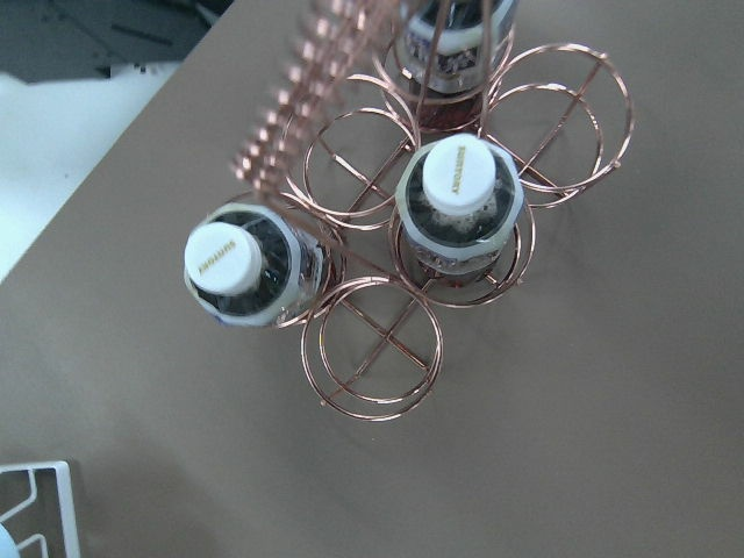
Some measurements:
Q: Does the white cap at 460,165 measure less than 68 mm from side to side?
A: yes
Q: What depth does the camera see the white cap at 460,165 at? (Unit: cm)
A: 23.5 cm
